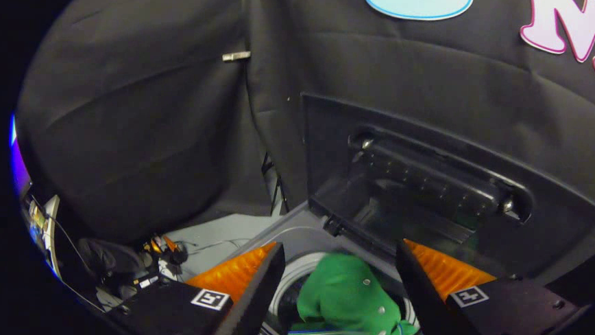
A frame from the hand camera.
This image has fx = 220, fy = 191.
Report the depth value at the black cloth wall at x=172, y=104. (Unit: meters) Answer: 0.730
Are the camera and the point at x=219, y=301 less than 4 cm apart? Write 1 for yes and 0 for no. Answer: 0
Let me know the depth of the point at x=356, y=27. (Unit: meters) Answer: 0.464
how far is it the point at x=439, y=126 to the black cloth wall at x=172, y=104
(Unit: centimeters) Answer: 89.3
